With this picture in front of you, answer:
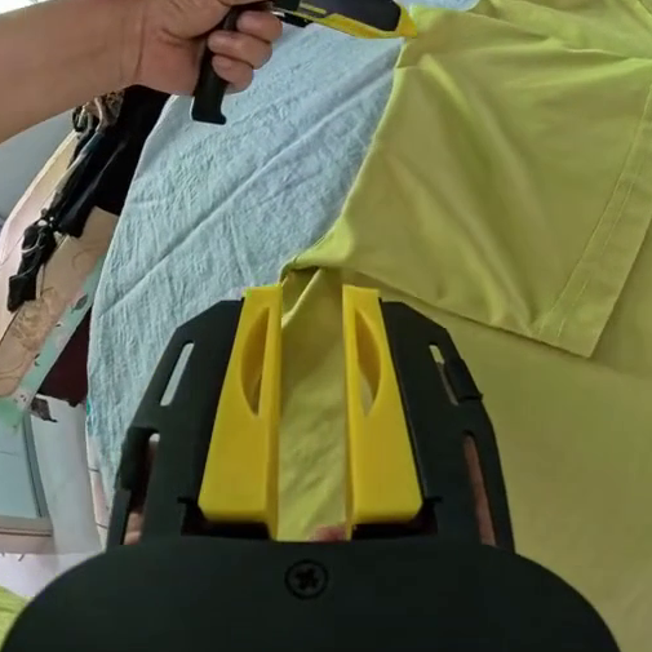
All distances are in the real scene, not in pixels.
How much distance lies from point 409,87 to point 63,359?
1746mm

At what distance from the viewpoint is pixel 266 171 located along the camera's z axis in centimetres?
28.4

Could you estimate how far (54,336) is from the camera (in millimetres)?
1292

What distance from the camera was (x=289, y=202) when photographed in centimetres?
26.0

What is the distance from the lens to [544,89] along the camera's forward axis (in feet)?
0.616

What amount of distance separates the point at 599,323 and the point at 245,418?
0.503ft

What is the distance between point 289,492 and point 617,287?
189 millimetres

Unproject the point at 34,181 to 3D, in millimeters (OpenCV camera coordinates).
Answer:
(-2139, -1032, 1988)

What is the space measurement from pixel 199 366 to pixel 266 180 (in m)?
0.235

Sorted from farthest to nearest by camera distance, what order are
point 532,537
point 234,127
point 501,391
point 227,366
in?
point 234,127, point 501,391, point 532,537, point 227,366

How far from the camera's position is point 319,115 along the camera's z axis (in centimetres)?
28.2

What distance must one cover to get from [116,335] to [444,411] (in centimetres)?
30.9

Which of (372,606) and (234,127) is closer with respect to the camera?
(372,606)

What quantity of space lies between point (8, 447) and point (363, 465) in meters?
2.540

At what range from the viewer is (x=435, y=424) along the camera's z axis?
0.247ft

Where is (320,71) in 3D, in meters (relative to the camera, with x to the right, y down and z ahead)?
(-0.004, -0.254, 0.308)

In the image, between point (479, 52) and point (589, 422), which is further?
point (479, 52)

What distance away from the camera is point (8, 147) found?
2.024 metres

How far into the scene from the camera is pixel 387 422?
76 mm

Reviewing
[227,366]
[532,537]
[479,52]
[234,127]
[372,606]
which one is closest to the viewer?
[372,606]

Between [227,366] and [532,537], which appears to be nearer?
[227,366]

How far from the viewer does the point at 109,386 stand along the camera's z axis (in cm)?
28.1

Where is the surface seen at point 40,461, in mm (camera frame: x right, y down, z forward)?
(-1753, 864, 1734)
